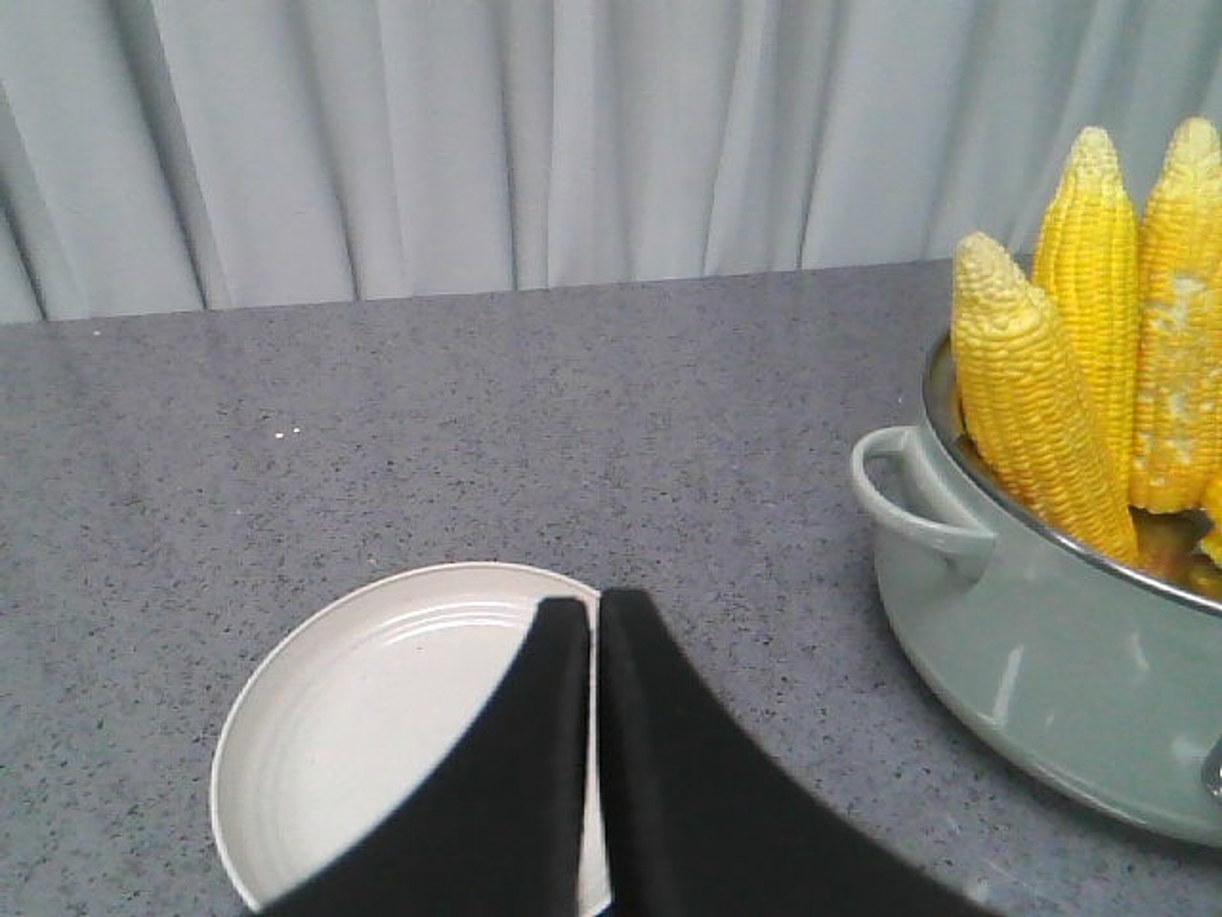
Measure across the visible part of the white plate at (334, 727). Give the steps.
True size ≈ 17.6 cm
Edge pixels: (216, 836), (513, 564)
Size in the image = √((513 - 216)² + (836 - 564)²) = 403 px
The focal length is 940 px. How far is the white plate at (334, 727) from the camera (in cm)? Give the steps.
Distance = focal length × true size / size in the image = 940 × 17.6 / 403 = 41.1 cm
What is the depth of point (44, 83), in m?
0.64
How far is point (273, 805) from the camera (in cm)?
39.0
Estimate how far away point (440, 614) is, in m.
0.47
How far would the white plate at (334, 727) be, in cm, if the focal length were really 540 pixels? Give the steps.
Distance = focal length × true size / size in the image = 540 × 17.6 / 403 = 23.6 cm
